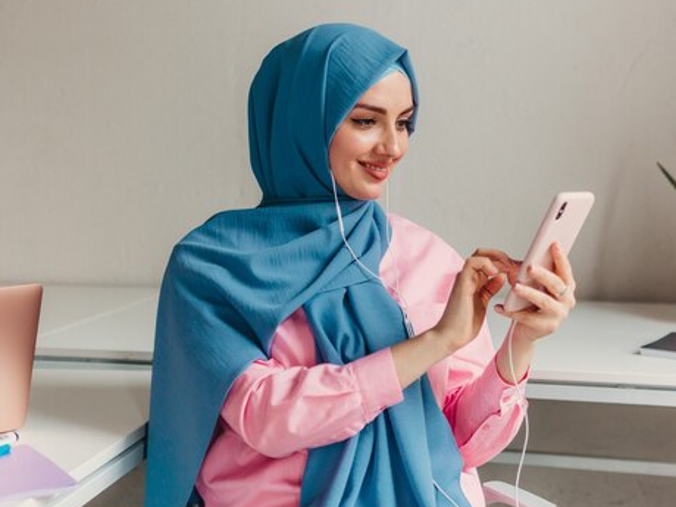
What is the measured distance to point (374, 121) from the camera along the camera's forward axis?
4.97ft

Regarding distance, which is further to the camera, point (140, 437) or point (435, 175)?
point (435, 175)

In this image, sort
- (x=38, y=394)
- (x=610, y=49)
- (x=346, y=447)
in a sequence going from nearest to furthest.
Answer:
(x=346, y=447), (x=38, y=394), (x=610, y=49)

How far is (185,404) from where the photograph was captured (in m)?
1.46

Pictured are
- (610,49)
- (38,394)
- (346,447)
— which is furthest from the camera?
(610,49)

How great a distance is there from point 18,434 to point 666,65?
163 centimetres

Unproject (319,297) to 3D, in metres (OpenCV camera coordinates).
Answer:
(-0.03, 0.07, 1.50)

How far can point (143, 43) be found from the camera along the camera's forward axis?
2.62 m

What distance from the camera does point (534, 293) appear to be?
52.6 inches

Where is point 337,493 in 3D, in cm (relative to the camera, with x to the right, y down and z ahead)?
(0, 33, 139)

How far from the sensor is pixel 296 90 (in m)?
1.50

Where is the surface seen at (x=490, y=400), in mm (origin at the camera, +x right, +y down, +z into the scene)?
(232, 224, 1532)

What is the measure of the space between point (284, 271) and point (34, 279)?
150cm

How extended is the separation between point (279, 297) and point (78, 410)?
0.44 m

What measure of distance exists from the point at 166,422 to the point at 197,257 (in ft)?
0.82

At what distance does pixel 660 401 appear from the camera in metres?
1.72

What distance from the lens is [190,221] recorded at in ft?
8.67

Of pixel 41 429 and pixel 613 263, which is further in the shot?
pixel 613 263

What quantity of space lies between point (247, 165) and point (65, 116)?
0.53 meters

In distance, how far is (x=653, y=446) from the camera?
245 cm

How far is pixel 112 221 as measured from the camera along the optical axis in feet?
8.86

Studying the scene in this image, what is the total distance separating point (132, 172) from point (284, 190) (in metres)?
1.19
